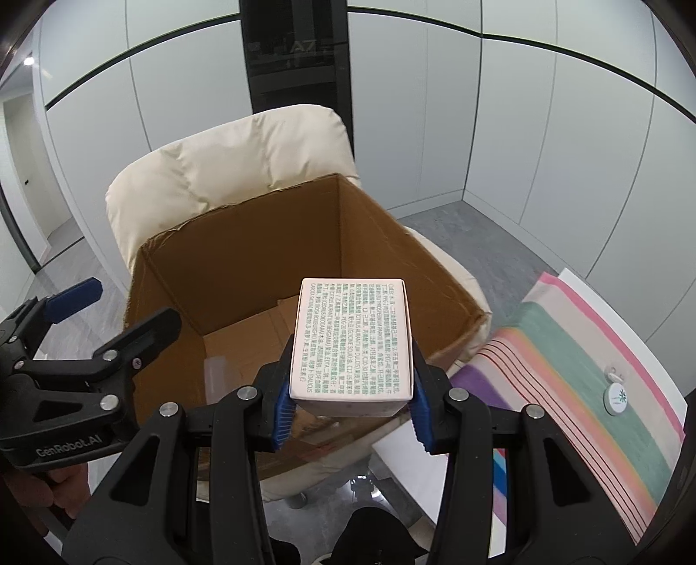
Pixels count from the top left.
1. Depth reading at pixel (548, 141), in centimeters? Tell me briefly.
Approximately 83.0 centimeters.
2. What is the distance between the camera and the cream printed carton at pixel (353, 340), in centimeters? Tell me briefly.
The depth is 9.3 centimeters.
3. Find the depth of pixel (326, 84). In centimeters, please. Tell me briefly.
Maybe 77.8 centimeters.
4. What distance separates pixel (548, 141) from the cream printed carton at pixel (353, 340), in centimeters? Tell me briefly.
Around 129.9 centimeters, point to point.
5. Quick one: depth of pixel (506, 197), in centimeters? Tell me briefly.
Pixel (506, 197) sits about 120.1 centimeters away.
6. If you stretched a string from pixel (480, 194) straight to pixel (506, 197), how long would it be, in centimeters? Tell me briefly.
19.2 centimeters
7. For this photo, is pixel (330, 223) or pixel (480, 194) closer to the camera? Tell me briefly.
It looks like pixel (330, 223) is nearer.
